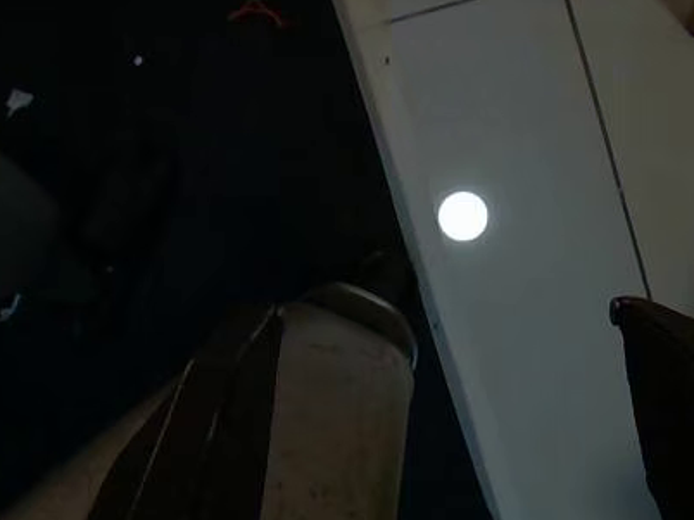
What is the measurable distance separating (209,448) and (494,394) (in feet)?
2.084

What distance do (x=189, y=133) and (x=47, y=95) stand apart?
141 mm

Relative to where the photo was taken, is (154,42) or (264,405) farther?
(154,42)

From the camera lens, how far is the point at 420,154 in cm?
65.8

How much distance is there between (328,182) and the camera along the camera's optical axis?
667mm

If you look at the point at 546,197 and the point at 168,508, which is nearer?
the point at 168,508

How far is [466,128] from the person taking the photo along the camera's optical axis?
2.112 ft

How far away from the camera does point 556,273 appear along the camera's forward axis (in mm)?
672

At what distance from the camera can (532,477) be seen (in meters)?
0.695

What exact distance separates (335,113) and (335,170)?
0.176 feet

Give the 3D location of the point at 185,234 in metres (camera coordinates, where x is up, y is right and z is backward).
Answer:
(0.025, -0.152, -0.674)

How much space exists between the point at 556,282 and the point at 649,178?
13.6cm

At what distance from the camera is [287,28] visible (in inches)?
25.21

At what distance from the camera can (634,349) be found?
0.333 feet

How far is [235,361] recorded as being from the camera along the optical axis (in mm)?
88

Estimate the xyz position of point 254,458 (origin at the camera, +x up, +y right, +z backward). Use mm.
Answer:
(-26, -12, -94)

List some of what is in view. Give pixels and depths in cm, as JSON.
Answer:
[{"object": "glossy tiled floor", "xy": [532, 80], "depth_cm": 63.6}]
